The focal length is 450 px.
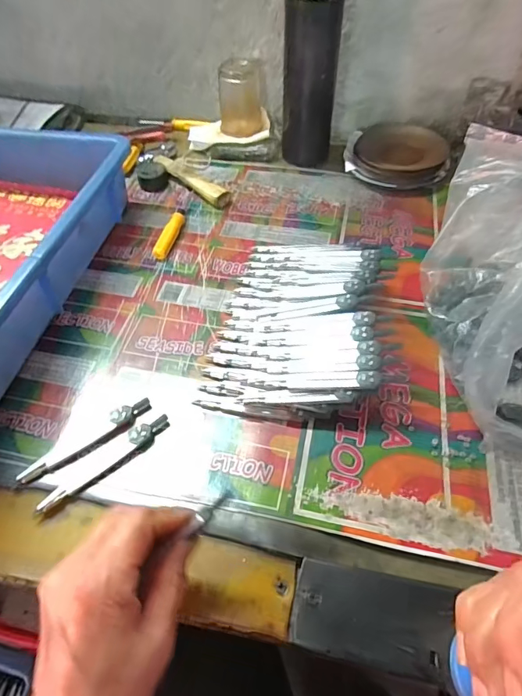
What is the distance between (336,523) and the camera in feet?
1.00

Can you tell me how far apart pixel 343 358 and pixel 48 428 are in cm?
24.6

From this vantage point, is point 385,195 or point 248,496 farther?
point 385,195

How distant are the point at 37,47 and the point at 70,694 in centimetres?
76.3

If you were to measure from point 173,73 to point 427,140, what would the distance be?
362 millimetres

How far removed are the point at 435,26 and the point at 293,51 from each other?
0.18m

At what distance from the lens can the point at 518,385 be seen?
15.06 inches

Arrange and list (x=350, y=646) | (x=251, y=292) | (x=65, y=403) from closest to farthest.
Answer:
1. (x=350, y=646)
2. (x=65, y=403)
3. (x=251, y=292)

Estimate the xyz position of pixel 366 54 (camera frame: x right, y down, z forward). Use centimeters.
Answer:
(13.5, -37.6, 57.1)

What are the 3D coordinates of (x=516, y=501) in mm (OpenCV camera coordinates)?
(182, 110, 318)

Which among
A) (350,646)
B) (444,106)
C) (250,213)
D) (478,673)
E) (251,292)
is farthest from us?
(444,106)

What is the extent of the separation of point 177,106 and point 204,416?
0.51 metres

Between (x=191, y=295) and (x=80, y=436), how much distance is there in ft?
0.58

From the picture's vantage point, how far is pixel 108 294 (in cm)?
45.4

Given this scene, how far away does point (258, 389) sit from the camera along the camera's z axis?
36.2 cm

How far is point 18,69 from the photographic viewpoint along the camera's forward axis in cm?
66.0

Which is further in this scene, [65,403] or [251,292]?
[251,292]

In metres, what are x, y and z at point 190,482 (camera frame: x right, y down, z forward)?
(-0.052, 0.099, 0.328)

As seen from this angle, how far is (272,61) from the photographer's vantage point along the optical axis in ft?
1.96

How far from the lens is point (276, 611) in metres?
0.28

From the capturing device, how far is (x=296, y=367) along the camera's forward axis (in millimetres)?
365

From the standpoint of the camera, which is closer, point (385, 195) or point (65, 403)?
point (65, 403)

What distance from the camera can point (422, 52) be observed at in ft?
1.83
